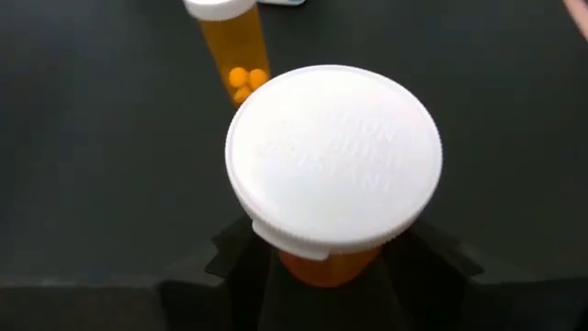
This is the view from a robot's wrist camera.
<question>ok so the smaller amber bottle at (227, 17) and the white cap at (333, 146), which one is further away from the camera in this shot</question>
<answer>The smaller amber bottle is further away.</answer>
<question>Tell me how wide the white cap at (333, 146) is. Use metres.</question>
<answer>My estimate is 0.045m.</answer>
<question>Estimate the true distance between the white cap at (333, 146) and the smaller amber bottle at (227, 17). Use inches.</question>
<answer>Somewhere around 2.8in.</answer>
